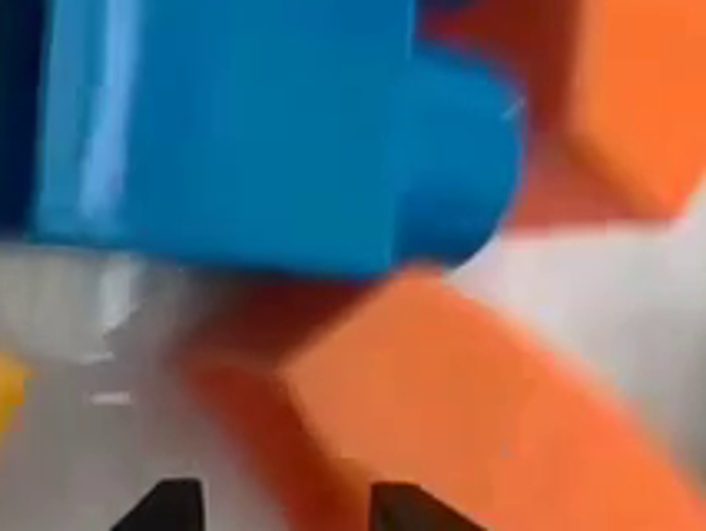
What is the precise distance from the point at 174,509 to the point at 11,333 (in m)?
0.04

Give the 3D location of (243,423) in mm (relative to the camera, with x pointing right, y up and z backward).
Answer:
(-13, -19, -129)

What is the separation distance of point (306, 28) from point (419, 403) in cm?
4.1

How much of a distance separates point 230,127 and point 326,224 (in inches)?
0.55

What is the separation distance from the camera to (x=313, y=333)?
0.384ft

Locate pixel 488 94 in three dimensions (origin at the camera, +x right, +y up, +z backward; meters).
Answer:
(0.014, 0.018, -0.124)

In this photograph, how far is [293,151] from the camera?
110 millimetres

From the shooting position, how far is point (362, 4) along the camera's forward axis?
11.4 cm

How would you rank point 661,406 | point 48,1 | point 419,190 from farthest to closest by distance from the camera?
1. point 661,406
2. point 419,190
3. point 48,1

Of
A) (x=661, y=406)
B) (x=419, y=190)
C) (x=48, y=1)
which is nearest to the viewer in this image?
(x=48, y=1)

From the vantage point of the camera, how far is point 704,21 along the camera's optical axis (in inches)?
5.48

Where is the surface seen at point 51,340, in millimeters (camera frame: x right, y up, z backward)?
(-37, -9, -128)

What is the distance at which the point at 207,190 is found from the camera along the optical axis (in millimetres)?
105

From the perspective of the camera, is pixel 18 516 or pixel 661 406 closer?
pixel 18 516

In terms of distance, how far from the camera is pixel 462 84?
12.2 centimetres

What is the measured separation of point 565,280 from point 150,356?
0.07 meters

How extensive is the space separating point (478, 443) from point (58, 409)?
50 millimetres

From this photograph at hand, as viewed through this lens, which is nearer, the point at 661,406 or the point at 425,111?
the point at 425,111

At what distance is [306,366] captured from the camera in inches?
4.49

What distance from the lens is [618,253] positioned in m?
0.17

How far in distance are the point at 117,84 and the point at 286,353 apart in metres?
0.03

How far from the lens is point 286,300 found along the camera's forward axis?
0.13 meters
